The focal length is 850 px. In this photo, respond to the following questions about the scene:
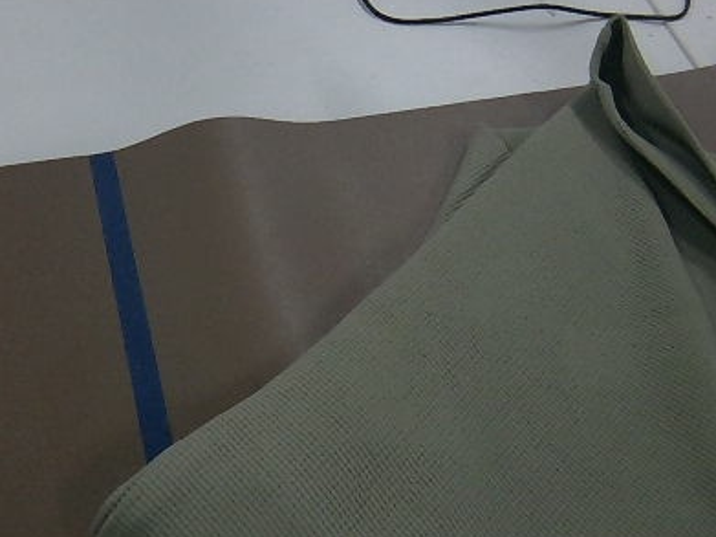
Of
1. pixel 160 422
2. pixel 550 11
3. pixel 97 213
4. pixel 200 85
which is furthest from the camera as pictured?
pixel 550 11

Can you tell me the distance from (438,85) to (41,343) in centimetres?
34.3

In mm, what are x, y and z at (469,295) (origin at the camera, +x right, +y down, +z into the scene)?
(44, 11, 340)

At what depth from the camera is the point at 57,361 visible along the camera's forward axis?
298mm

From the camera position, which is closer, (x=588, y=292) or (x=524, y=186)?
(x=588, y=292)

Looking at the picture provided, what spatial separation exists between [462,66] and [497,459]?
34.0cm

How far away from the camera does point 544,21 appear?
61.5 cm

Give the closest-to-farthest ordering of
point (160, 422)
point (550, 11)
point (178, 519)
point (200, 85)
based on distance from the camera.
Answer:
point (178, 519), point (160, 422), point (200, 85), point (550, 11)

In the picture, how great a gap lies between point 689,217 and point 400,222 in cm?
12.9

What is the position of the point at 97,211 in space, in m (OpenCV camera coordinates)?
(-0.104, -0.023, 0.337)

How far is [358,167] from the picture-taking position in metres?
0.370

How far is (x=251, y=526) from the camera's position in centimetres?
27.4

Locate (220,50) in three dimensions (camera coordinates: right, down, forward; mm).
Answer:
(-89, -141, 552)

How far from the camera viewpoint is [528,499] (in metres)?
0.295

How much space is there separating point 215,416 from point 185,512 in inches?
1.46

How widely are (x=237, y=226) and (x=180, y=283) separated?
0.035 metres

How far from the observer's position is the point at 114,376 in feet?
0.979

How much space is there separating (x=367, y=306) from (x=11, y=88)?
0.303 metres

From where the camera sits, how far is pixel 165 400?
296 millimetres

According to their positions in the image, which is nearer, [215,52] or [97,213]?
[97,213]

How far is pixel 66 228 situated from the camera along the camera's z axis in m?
0.331

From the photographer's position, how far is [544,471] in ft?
0.992

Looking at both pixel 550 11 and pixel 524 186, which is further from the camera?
pixel 550 11
